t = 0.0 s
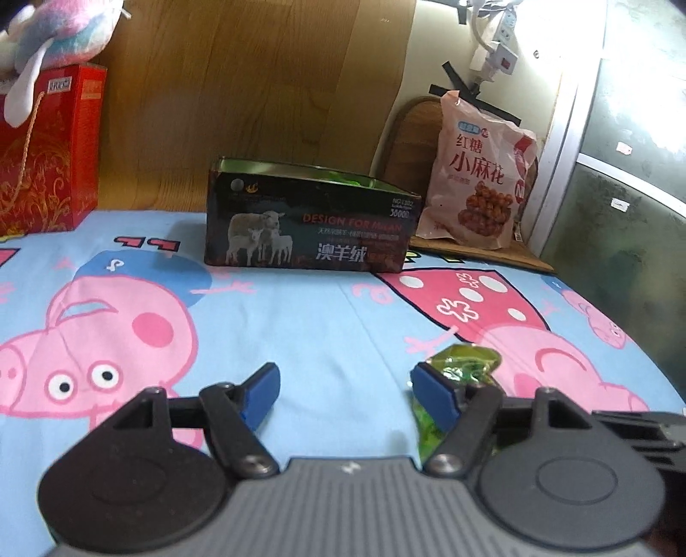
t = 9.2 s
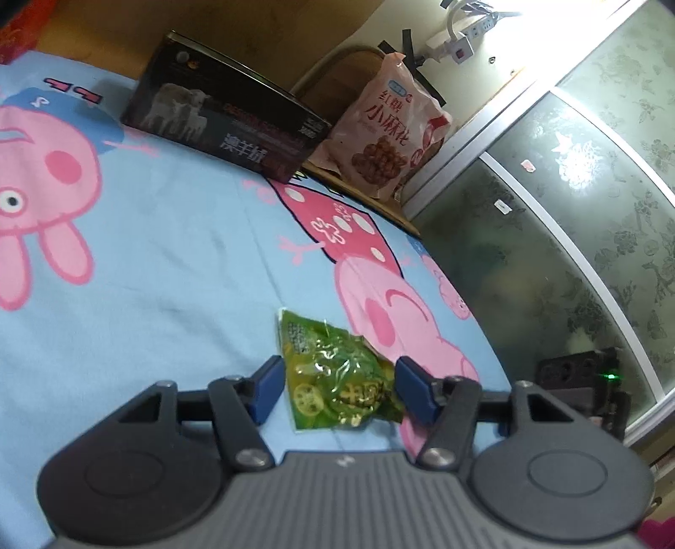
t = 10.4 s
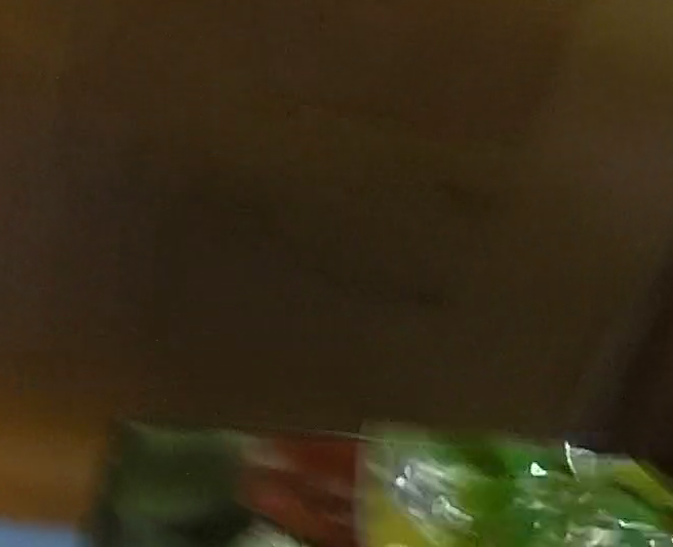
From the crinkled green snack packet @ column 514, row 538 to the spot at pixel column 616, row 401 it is 17.3 centimetres.
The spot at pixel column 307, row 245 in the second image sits 27.3 centimetres from the camera.
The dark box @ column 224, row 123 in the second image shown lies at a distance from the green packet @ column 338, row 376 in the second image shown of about 24.0 centimetres.
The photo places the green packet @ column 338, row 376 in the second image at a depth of 17.2 centimetres.
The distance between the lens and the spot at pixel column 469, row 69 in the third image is 27.7 centimetres.
